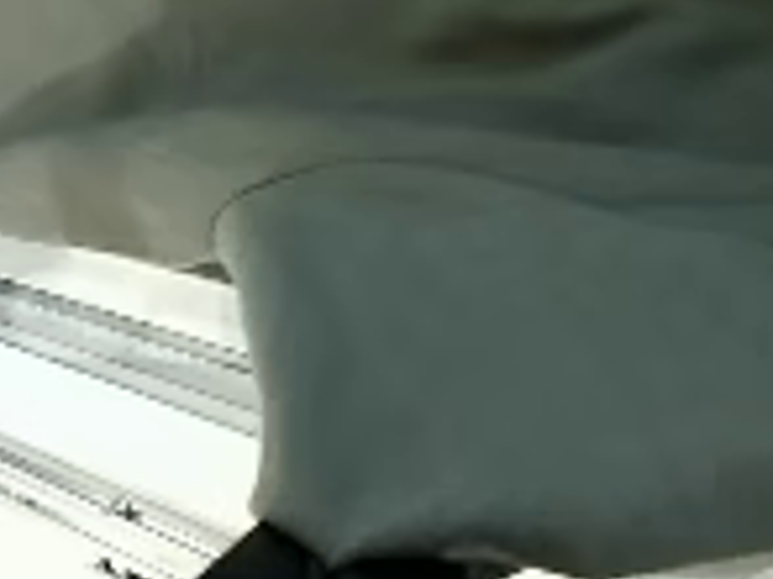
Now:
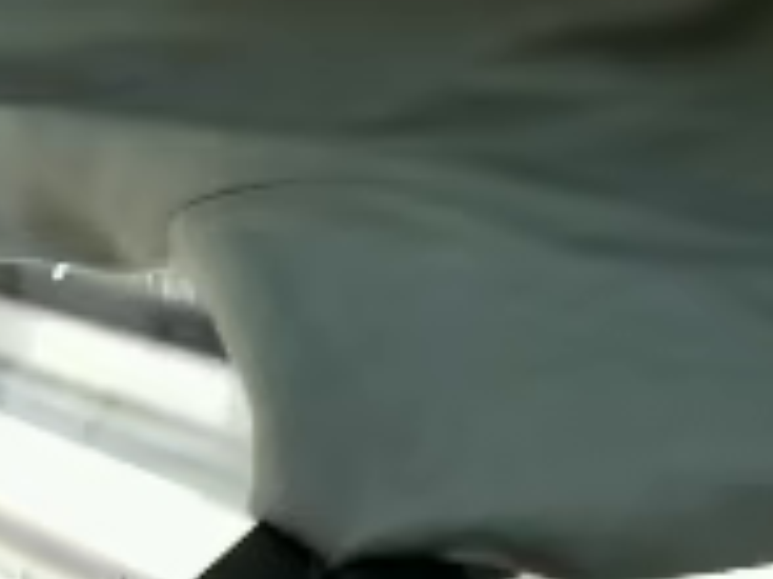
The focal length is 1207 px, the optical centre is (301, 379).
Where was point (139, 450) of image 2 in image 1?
[133, 370]
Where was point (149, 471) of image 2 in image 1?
[145, 392]
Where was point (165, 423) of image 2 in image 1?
[158, 342]
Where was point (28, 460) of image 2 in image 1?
[24, 382]
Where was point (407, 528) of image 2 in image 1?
moved
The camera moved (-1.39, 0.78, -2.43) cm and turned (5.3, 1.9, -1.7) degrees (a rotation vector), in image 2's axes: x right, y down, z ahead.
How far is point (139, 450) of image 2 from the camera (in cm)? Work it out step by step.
Match in image 1: (133, 370)
Lens distortion: small
With the camera's turn undone = (133, 370) rotated by (-5.3, -1.9, 1.7) degrees = (90, 477)
Shift in x = 90 - 139 = -49 px
Pixels from centre = 90 - 301 = -211 px
Depth = (focal length * move right - pixels from centre * move ahead) / shift = (1207 * (-1.39) - (-211) * (-2.43)) / (-49) = (-1677.73 - 512.73) / (-49) = -2190.46 / (-49) = 44.7 cm
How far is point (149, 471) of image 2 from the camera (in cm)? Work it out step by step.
Match in image 1: (145, 392)
Lens distortion: small
With the camera's turn undone = (145, 392) rotated by (-5.3, -1.9, 1.7) degrees = (101, 499)
Shift in x = 101 - 149 = -48 px
Pixels from centre = 101 - 301 = -200 px
Depth = (focal length * move right - pixels from centre * move ahead) / shift = (1207 * (-1.39) - (-200) * (-2.43)) / (-48) = (-1677.73 - 486) / (-48) = -2163.73 / (-48) = 45.1 cm
